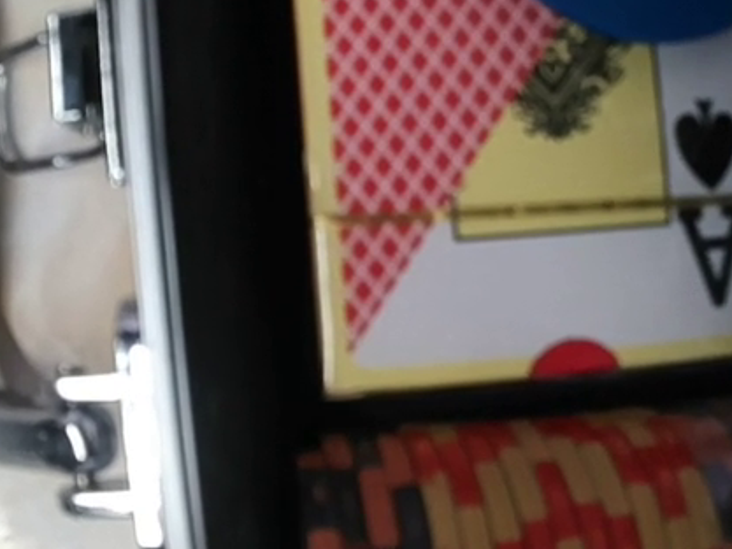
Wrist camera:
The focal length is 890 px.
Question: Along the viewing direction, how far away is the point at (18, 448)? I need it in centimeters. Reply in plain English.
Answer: The depth is 11.3 cm.

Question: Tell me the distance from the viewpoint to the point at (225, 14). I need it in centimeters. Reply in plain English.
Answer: Its depth is about 10.7 cm.

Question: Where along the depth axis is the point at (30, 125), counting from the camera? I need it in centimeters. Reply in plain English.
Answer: It's 13.2 cm away.

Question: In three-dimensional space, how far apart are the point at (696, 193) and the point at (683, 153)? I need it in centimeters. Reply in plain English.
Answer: Best guess: 0.6 cm.

